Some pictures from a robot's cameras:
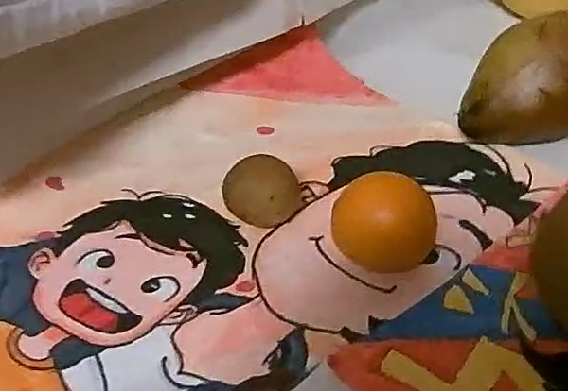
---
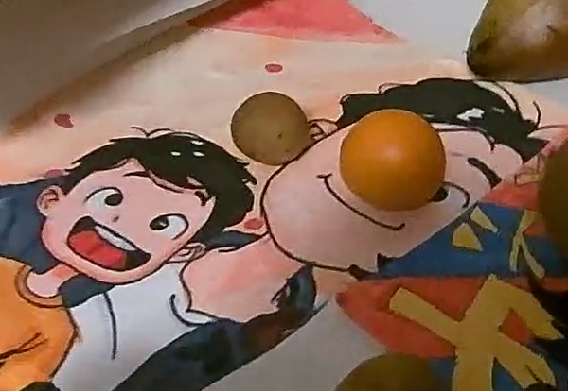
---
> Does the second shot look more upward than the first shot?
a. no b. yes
a
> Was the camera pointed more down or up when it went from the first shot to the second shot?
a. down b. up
a
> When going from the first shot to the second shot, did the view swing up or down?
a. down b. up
a
